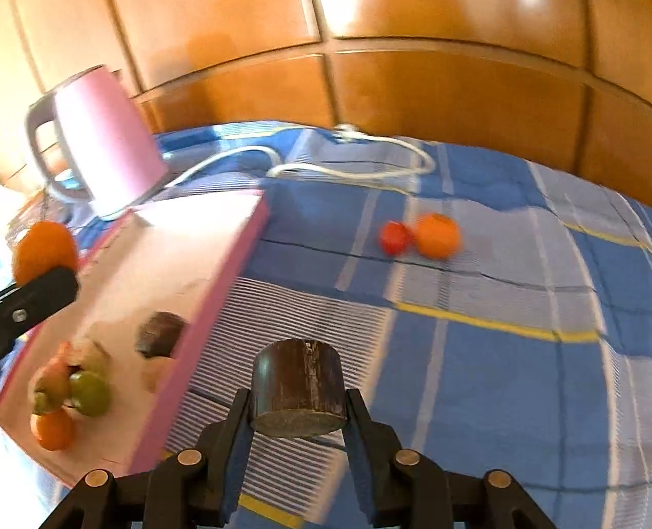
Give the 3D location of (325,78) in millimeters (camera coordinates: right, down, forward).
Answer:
(5, -280, 412)

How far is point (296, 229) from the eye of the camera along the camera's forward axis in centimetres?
29.1

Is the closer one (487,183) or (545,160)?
(487,183)

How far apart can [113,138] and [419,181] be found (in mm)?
396

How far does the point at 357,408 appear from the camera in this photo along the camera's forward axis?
9.5cm

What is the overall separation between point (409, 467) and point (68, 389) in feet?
0.683

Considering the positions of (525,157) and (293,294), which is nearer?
(293,294)

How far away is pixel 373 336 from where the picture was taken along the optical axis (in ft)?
0.648

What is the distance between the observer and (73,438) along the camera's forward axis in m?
0.140

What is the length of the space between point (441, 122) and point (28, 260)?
1.562ft

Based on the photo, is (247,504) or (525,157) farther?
(525,157)

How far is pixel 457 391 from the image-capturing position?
0.523 feet

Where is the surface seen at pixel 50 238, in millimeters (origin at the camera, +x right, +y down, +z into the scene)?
(-122, -18, 102)

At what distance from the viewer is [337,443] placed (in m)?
0.144

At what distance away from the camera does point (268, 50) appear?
397 millimetres

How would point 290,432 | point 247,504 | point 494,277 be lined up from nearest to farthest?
point 290,432 → point 247,504 → point 494,277

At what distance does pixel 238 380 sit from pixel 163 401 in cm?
5.0

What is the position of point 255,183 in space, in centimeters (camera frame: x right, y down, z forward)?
(-7.7, -9.2, 33.8)

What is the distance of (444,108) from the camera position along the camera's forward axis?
38.9cm

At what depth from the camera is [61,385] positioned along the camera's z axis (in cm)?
13.9

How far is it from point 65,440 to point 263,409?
0.567ft

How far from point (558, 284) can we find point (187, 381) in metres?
0.285

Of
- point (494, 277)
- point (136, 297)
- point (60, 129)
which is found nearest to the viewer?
point (494, 277)
